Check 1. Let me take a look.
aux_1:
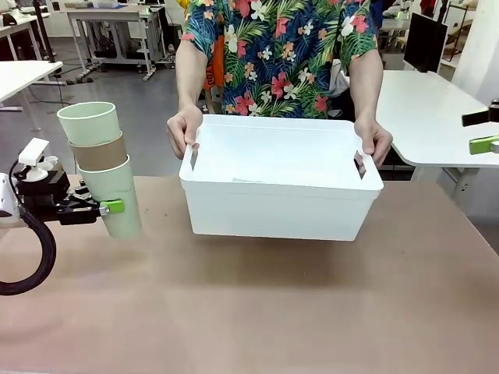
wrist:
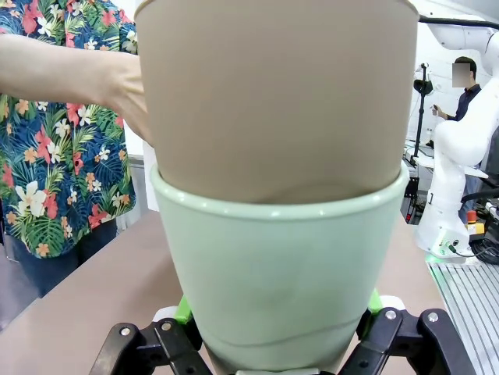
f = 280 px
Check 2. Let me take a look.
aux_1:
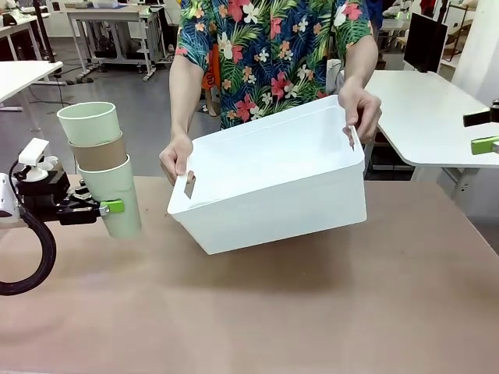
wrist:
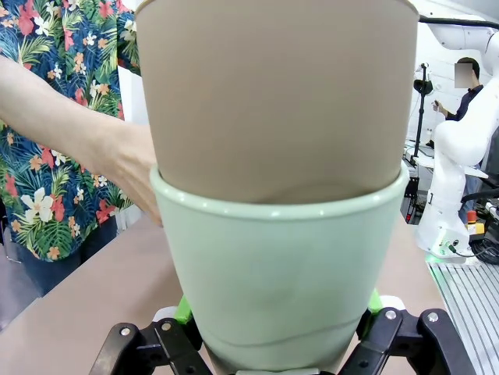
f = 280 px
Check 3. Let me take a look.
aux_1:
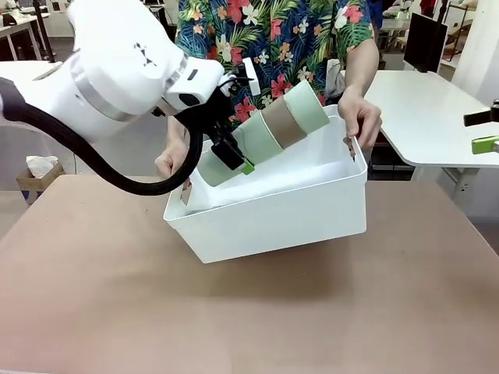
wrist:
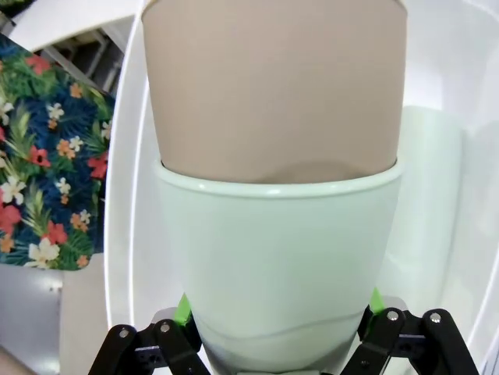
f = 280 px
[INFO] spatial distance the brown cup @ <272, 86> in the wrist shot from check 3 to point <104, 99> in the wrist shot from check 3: 57.4 centimeters
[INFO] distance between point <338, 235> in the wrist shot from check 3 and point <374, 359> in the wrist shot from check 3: 4.3 centimeters
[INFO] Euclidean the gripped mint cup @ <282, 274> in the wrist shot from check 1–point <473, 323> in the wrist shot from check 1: 69.2 centimeters
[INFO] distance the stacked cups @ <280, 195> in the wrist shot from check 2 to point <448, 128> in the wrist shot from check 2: 81.9 centimeters
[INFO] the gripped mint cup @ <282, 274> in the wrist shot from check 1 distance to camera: 6.9 centimeters
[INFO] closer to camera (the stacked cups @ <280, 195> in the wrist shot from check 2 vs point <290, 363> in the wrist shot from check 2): the stacked cups @ <280, 195> in the wrist shot from check 2
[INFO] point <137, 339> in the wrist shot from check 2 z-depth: 8.4 centimeters
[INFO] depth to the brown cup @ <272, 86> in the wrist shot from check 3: 5.4 centimeters
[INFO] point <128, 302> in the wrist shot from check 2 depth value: 35.2 centimeters
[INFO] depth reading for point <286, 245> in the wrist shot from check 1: 6.5 centimeters
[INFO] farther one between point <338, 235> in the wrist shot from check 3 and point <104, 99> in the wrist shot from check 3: point <104, 99> in the wrist shot from check 3
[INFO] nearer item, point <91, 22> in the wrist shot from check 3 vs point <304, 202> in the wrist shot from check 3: point <304, 202> in the wrist shot from check 3
